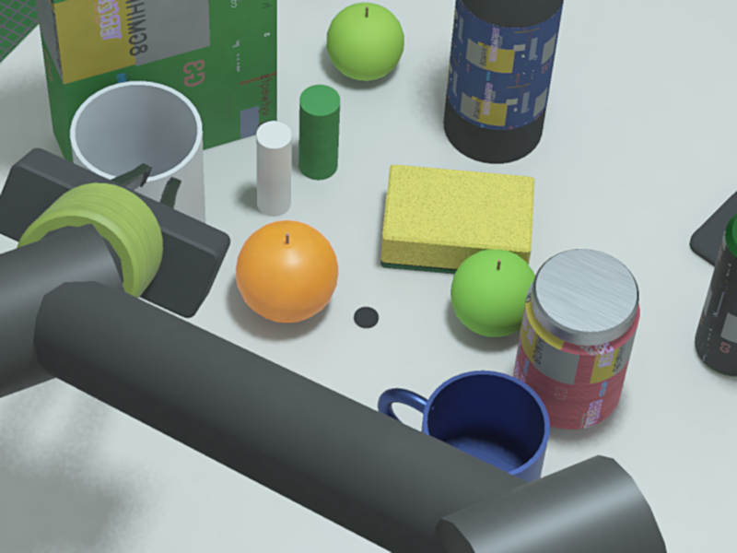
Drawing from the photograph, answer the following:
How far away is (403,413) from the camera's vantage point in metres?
1.461

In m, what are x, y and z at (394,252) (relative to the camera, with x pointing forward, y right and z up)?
(1.516, 0.019, 0.017)

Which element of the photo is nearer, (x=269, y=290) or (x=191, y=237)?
(x=191, y=237)

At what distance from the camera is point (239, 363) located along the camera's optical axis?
38.82 inches

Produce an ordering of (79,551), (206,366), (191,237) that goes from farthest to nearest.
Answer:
(79,551) > (191,237) > (206,366)

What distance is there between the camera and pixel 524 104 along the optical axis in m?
1.542

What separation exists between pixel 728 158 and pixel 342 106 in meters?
0.295

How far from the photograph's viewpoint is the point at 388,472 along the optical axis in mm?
917

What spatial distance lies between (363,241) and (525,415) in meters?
0.214

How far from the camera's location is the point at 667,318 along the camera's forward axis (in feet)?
4.973

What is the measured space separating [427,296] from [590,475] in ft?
2.104

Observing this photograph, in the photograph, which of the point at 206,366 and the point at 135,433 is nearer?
the point at 206,366

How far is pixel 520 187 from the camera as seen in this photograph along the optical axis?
5.030ft

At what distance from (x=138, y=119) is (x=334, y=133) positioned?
0.468ft

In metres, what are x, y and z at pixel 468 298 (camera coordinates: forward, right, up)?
(1.465, 0.069, -0.015)

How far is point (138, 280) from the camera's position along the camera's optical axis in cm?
115.1

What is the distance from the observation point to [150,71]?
4.909 feet
